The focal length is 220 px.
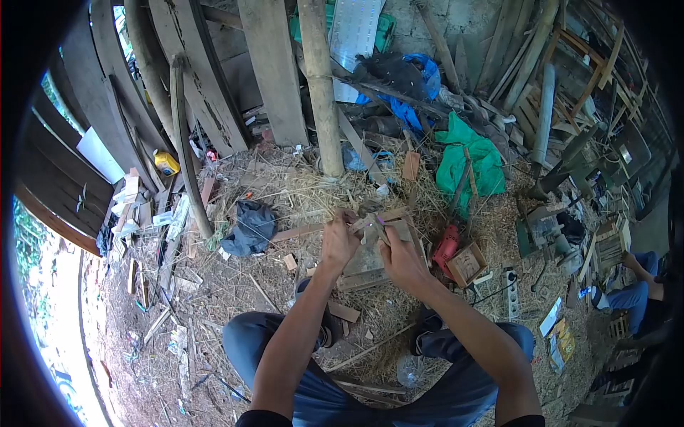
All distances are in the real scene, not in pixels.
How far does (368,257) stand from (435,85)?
91.5 centimetres

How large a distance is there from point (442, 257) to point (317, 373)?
22.16 inches

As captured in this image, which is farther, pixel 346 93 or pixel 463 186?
pixel 346 93

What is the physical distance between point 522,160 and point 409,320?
3.502ft

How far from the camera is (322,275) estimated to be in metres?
0.375

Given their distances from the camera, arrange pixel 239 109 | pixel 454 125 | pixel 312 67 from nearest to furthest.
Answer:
pixel 312 67
pixel 454 125
pixel 239 109

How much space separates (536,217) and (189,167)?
1359mm

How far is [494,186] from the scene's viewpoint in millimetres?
774

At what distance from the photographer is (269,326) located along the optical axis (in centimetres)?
33.9

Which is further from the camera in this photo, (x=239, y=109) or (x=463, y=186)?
(x=239, y=109)

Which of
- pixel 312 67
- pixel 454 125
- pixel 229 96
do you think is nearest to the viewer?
pixel 312 67

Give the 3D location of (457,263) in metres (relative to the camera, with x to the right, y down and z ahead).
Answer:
(0.379, 0.155, 0.702)

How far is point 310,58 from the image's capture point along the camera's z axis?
54.3cm

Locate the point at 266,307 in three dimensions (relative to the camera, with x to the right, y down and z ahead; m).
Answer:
(-0.316, 0.329, 0.739)

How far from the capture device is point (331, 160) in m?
0.812

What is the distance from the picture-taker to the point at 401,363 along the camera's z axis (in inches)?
24.87

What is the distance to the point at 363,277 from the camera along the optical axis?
0.610 metres

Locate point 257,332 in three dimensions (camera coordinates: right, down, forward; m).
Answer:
(-0.154, 0.188, 0.308)

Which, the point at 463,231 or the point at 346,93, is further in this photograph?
the point at 346,93

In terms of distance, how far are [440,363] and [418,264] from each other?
594 millimetres

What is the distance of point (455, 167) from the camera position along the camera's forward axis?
762mm

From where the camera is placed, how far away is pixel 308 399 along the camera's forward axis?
0.304 meters

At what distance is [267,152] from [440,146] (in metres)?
0.805
